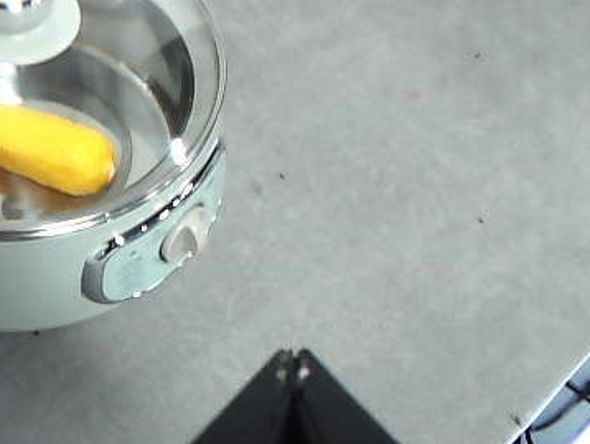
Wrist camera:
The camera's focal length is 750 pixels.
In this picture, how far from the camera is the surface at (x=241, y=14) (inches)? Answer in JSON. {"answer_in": 26}
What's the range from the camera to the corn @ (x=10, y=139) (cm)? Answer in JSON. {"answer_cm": 46}
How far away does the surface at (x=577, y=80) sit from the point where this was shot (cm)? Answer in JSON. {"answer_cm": 71}
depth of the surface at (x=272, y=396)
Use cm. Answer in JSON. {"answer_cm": 11}
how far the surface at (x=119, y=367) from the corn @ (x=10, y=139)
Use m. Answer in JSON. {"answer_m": 0.16}
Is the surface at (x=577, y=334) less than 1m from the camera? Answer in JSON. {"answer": true}
